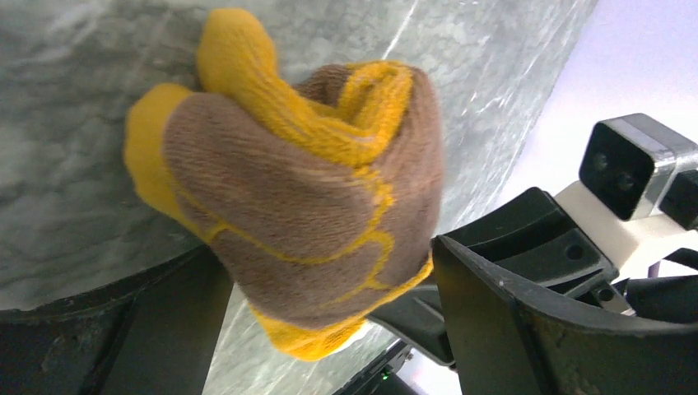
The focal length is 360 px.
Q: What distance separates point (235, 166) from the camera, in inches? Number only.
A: 3.3
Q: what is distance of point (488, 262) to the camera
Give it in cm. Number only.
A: 10.9
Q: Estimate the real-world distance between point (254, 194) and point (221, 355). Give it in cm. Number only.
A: 13.8
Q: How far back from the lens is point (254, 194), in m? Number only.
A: 0.084
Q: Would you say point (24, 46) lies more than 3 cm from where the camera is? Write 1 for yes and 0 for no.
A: 1
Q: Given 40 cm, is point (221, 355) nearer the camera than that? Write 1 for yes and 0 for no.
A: 1
